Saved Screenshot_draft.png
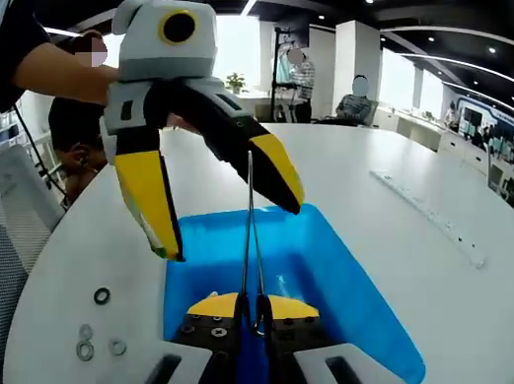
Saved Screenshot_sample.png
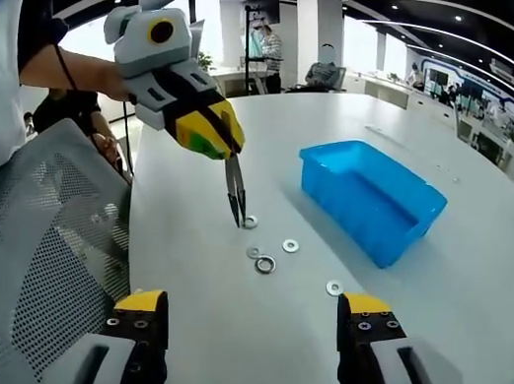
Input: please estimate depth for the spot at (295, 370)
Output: 0.10 m
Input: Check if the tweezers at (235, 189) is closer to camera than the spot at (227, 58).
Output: yes
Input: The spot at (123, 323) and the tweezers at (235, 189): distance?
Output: 0.14 m
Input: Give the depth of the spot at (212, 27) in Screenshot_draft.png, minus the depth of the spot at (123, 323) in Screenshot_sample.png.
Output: 0.03 m
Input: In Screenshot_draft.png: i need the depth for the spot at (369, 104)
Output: 1.95 m
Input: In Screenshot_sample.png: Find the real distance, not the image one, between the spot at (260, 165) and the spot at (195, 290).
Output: 0.22 m
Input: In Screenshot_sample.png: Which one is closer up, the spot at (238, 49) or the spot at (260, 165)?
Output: the spot at (260, 165)
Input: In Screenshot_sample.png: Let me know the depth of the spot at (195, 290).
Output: 0.16 m
